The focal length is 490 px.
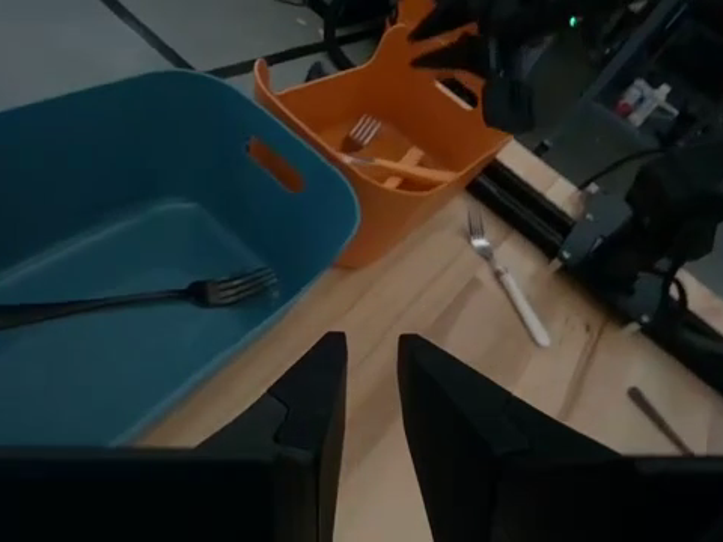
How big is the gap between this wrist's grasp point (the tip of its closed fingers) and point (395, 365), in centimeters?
31.0

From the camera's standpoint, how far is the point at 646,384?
527mm

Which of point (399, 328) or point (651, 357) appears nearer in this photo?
point (399, 328)

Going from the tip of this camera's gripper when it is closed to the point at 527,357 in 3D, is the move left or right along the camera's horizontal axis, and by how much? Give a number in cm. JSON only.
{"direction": "right", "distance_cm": 15.8}

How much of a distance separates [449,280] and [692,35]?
286.2cm

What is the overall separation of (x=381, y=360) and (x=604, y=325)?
0.975ft

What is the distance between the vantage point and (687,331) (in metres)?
0.56

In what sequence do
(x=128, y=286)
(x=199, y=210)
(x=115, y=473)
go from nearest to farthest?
(x=115, y=473) → (x=128, y=286) → (x=199, y=210)

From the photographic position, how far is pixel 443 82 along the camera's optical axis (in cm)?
58.3

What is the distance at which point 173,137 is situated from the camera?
1.228 ft

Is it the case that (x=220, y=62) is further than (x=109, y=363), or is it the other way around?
(x=220, y=62)

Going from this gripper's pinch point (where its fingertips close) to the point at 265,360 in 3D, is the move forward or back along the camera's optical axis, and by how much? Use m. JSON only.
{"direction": "forward", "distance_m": 0.258}

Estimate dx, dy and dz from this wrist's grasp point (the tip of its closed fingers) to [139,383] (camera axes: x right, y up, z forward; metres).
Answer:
(-0.153, -0.055, 0.208)

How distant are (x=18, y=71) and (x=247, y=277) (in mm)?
1696

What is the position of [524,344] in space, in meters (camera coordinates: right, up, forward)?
(0.163, -0.073, 0.495)

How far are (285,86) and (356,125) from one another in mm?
1685

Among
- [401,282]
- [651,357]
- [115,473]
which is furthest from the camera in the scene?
[651,357]

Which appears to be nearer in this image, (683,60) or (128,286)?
(128,286)

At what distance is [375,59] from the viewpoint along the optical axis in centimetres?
55.8

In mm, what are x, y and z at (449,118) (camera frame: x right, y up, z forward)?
(102, 179, 577)

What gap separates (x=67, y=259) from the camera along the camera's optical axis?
13.66 inches

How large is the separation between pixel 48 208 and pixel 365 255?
247 millimetres

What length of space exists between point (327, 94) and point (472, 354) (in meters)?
0.31

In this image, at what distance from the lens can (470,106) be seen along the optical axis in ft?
1.90

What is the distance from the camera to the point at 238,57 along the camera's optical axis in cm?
211.6

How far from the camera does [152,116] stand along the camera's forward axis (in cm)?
35.0

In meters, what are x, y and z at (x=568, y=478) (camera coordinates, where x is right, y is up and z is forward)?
(0.019, -0.019, 0.046)
